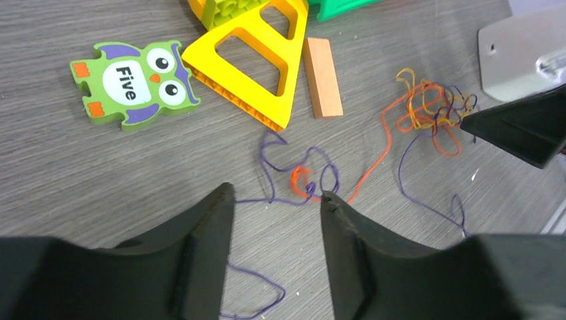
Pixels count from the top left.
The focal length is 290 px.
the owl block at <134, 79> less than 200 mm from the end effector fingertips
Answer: yes
